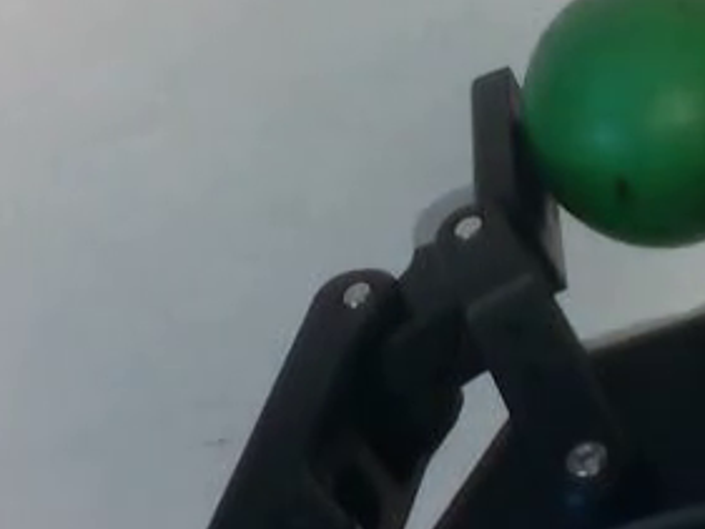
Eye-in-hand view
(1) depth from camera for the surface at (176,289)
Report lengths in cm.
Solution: 49.1 cm
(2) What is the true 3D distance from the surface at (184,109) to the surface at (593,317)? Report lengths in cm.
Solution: 13.9 cm
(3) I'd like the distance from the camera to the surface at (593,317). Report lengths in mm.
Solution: 469 mm
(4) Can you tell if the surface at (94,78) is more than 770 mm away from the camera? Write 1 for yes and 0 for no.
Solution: 0
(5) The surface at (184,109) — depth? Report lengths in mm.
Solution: 452 mm
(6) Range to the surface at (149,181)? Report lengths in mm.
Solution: 469 mm
